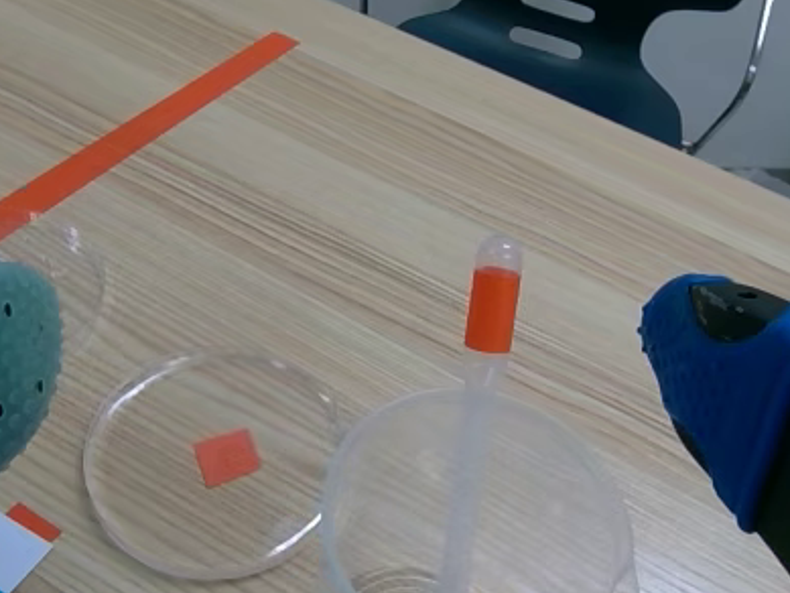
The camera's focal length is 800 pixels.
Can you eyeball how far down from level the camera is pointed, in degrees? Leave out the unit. 46
